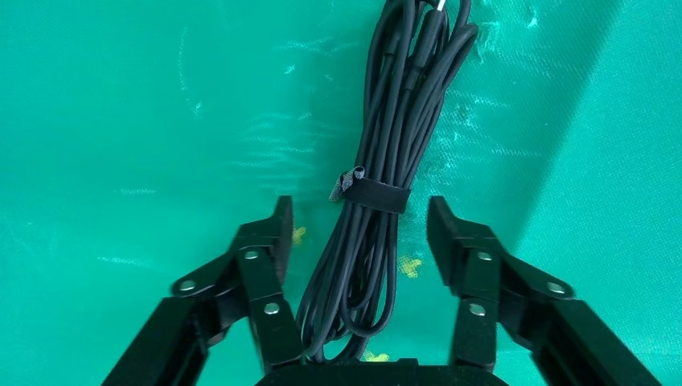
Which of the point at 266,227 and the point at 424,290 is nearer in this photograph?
the point at 266,227

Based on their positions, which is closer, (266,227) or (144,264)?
(266,227)

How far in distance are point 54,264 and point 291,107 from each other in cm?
16.3

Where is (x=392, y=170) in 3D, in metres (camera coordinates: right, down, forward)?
(0.023, -0.012, 0.160)

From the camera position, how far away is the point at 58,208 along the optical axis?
0.19m

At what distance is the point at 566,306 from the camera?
0.317 feet

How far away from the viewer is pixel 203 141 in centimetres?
17.9

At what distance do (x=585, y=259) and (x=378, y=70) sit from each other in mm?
147

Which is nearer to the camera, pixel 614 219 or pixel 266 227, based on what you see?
pixel 266 227

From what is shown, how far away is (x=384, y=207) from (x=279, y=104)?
73mm

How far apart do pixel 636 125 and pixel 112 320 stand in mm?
301

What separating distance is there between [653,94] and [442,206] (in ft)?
0.38

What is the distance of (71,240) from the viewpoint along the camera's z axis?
193mm

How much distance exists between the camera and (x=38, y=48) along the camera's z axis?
171 mm

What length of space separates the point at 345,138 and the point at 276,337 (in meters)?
0.11

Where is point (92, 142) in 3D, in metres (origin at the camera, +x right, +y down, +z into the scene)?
(-0.130, -0.028, 0.181)

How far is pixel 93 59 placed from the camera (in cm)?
17.1

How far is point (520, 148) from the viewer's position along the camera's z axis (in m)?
0.17

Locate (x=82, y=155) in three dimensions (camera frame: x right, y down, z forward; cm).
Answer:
(-13.6, -2.2, 18.2)

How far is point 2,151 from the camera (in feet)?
0.60

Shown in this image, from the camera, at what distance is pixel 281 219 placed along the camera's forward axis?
0.14 metres
